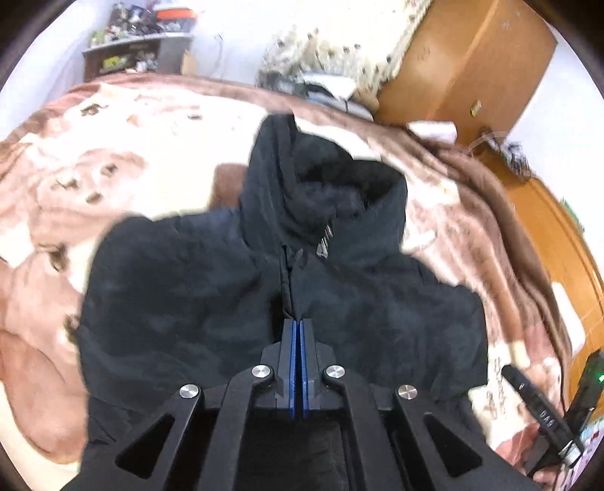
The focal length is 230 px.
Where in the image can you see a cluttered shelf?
(136, 53)

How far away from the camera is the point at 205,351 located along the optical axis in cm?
15.3

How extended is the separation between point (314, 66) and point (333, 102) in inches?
16.10

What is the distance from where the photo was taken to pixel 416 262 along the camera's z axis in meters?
0.336

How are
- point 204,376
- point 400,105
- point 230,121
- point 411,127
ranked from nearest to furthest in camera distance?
1. point 204,376
2. point 230,121
3. point 411,127
4. point 400,105

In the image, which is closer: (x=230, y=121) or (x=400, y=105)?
(x=230, y=121)

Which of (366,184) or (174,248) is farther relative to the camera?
(366,184)

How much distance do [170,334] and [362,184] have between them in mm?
337

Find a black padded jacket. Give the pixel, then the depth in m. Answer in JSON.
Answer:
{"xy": [181, 302], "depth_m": 0.156}

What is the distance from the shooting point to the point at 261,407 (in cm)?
6.5

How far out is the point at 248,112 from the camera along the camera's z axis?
554mm

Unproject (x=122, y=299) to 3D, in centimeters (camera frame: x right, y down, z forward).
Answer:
(-13.3, 2.7, 13.6)

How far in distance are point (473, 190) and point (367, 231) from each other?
1.862 ft

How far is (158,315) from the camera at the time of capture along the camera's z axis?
0.482 ft

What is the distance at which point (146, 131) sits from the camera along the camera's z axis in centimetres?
35.7

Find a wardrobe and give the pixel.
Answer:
(464, 64)

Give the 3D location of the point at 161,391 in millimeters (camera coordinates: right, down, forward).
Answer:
(-94, 87, 120)

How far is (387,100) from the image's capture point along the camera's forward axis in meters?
1.184

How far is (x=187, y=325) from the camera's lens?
0.508 feet

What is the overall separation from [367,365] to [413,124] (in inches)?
44.00
